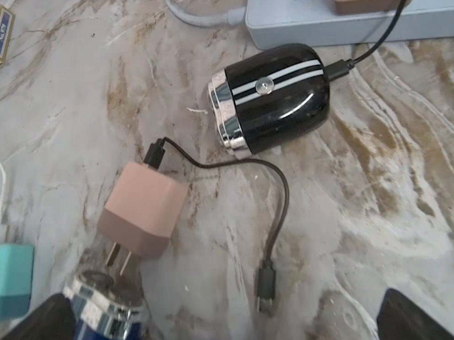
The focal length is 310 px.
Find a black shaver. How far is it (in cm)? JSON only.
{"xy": [268, 92], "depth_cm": 17.1}
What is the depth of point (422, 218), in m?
0.158
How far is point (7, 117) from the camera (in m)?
0.288
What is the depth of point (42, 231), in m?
0.233
